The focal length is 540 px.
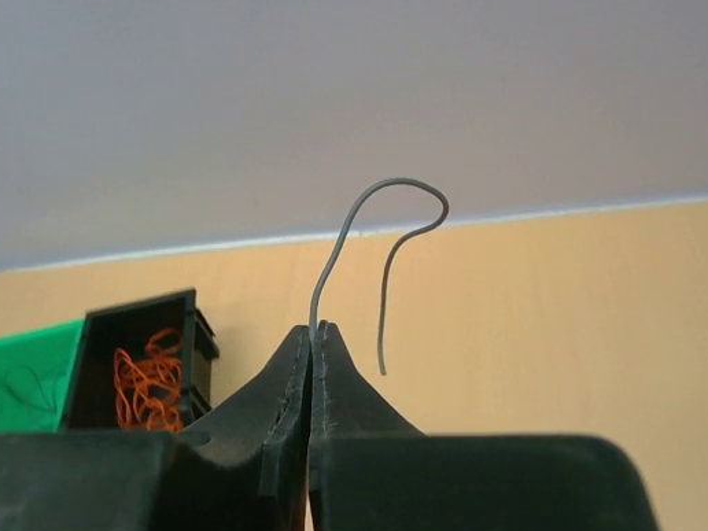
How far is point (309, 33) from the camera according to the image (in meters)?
0.475

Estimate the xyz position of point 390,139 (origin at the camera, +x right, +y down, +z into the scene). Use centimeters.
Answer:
(3.7, -12.9, 55.7)

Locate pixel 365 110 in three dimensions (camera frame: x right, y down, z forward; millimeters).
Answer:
(11, -152, 532)

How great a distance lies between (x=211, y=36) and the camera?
0.484 m

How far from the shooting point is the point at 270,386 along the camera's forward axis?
3.83 inches

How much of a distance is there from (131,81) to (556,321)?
18.60 inches

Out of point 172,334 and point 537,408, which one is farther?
point 172,334

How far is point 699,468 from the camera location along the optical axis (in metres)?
0.404

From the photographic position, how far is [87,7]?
47.0cm

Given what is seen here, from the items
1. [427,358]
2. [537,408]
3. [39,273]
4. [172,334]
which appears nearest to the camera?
[537,408]

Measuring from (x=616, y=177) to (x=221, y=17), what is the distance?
16.59 inches

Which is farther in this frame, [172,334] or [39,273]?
[39,273]

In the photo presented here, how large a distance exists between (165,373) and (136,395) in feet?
0.114

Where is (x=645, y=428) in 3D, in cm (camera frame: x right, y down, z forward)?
(23.0, 12.9, 43.1)

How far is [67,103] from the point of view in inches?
21.74

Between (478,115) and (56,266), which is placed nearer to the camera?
(478,115)

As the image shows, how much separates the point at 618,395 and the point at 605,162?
0.239 meters

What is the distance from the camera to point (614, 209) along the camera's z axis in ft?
1.940

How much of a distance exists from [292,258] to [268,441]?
58.9cm

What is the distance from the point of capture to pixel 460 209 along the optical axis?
623 mm

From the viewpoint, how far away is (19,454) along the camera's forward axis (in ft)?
0.107

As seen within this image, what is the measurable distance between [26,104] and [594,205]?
2.033ft

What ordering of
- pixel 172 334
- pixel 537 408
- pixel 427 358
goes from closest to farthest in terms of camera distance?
pixel 537 408 → pixel 427 358 → pixel 172 334
